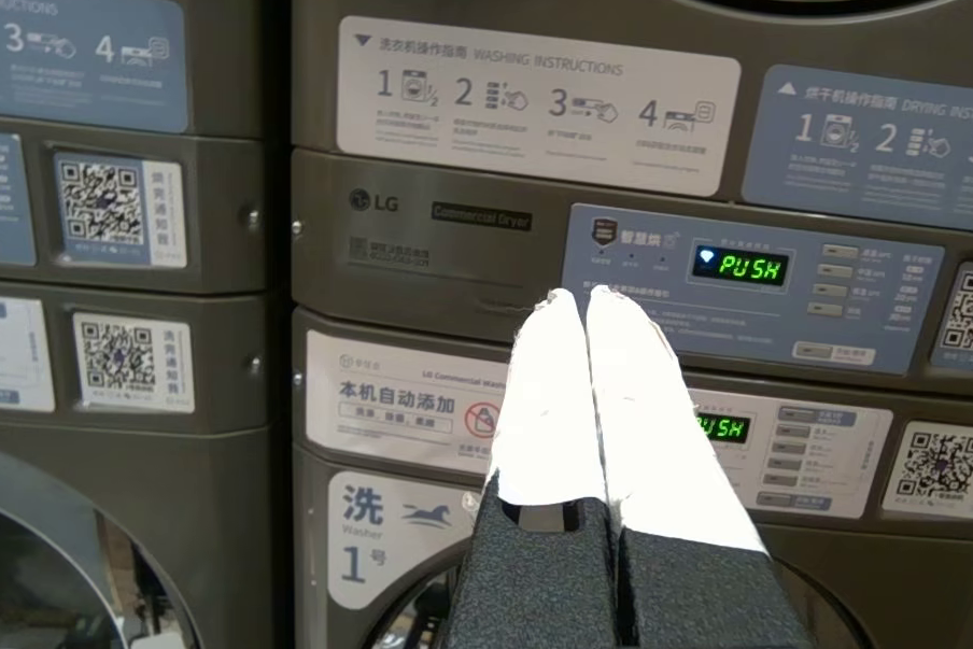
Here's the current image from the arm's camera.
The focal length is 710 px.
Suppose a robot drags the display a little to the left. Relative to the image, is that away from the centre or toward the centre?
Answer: Toward the centre
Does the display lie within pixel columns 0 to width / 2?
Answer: No
